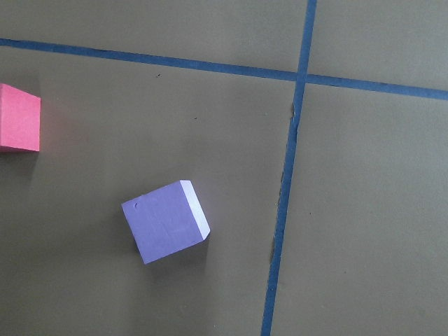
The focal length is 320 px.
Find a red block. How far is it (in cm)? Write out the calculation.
Pixel: (19, 106)
Edge pixels: (20, 90), (20, 150)
Size in pixels = 150 - 90 = 60 px
Physical size ≈ 6.3 cm
Distance = focal length × physical size / size in pixels = 320 × 6.3 / 60 = 33.6 cm
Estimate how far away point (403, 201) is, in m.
0.348
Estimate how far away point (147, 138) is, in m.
0.367
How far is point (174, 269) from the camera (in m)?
0.360
